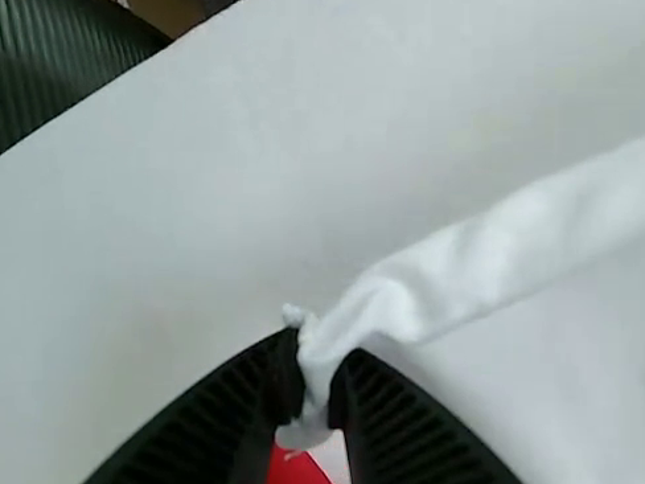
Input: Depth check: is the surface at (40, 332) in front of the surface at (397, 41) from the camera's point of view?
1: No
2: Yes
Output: 1
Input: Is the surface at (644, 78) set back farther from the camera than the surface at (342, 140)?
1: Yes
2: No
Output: 2
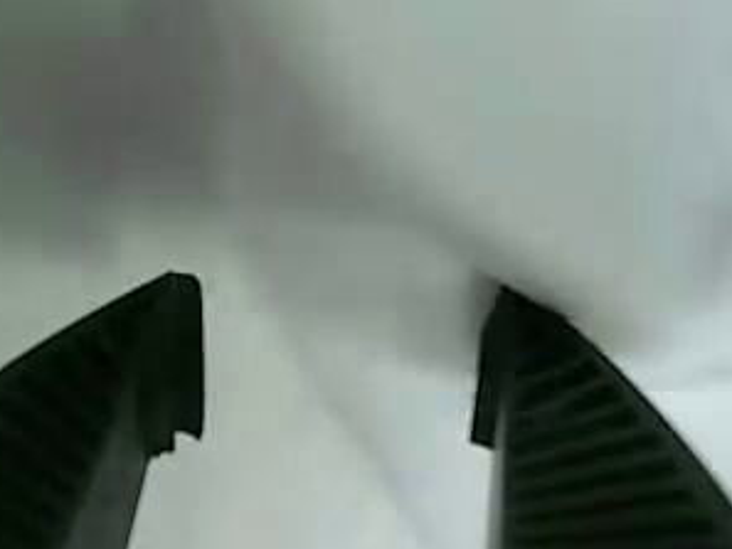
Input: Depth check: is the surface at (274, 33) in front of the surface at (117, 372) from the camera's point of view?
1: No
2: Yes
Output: 1
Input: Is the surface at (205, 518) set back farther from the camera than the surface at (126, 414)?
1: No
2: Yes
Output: 2
